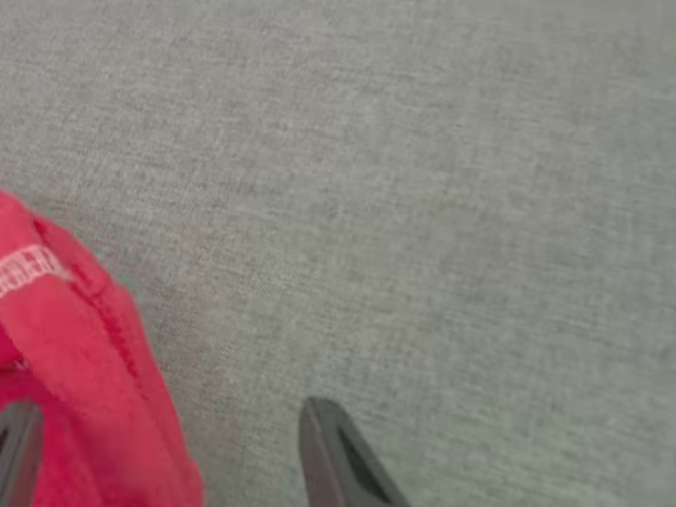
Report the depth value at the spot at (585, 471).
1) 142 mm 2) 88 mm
1) 142 mm
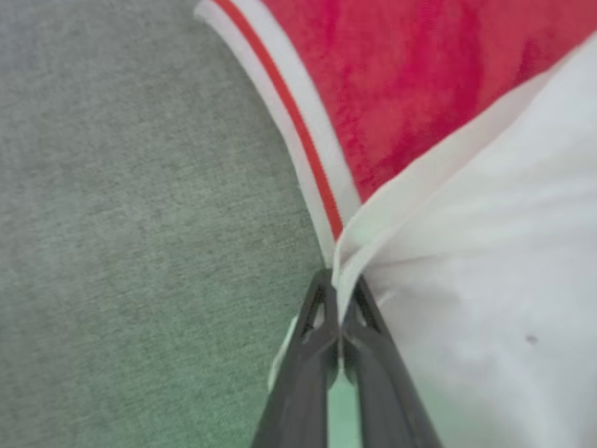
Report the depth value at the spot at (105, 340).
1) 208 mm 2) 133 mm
2) 133 mm
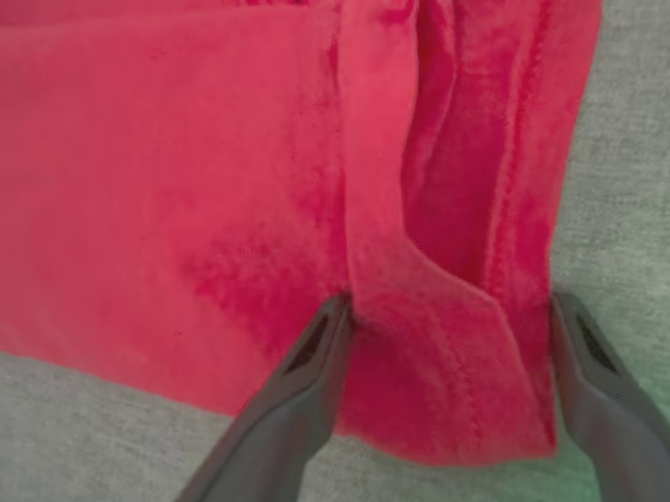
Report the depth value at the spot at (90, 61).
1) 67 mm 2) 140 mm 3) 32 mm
2) 140 mm
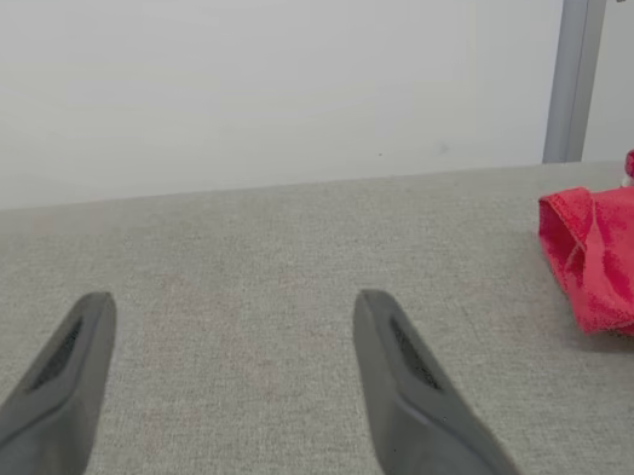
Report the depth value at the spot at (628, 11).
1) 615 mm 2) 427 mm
1) 615 mm
